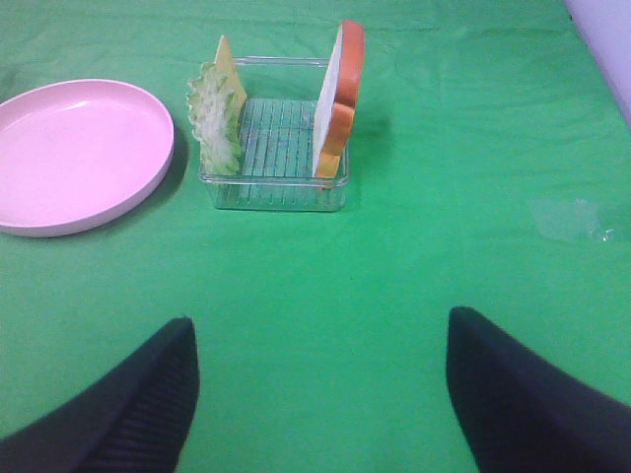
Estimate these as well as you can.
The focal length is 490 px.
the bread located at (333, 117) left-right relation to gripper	Right
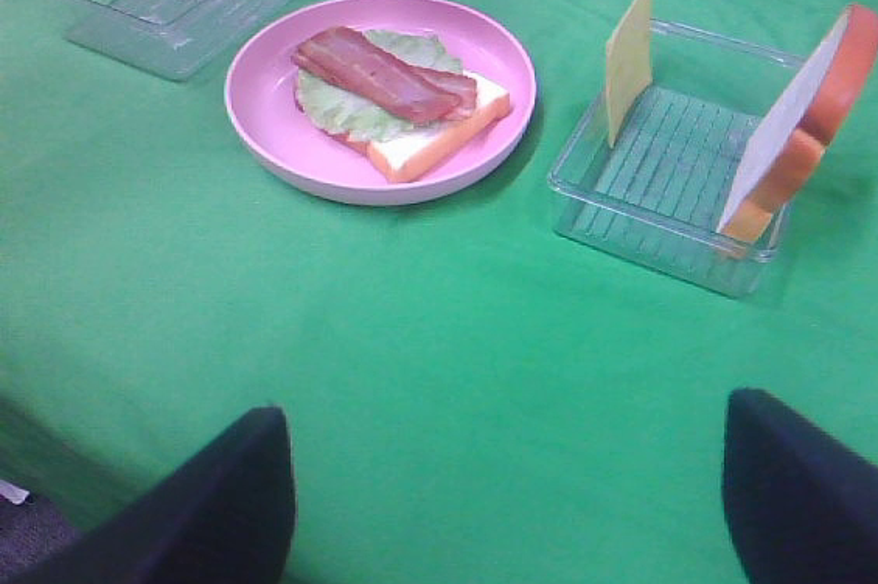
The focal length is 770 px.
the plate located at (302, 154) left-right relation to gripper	Left
